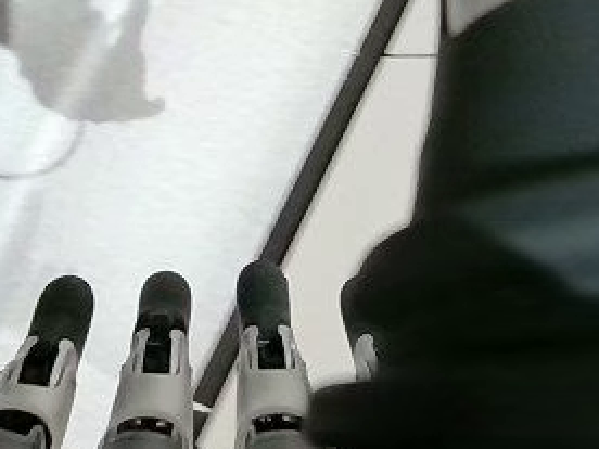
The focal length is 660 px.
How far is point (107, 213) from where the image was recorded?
0.525m

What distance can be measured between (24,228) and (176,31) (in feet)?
0.656

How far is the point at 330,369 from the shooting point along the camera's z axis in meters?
0.478

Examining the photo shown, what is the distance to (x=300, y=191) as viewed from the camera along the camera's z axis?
22.65 inches

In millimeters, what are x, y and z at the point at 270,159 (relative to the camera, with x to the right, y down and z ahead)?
(-25, -56, 568)

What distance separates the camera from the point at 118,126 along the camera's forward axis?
51.4cm

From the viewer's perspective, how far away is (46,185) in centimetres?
50.2

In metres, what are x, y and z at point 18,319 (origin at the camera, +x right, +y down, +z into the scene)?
(-0.223, 0.076, 0.516)

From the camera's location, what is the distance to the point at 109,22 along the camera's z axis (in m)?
0.492

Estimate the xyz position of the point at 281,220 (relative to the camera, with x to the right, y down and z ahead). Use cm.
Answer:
(-1.6, -0.5, 57.9)

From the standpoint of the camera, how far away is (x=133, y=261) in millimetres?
543

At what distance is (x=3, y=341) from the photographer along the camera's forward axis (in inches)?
20.28

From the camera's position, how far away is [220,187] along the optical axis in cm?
55.8
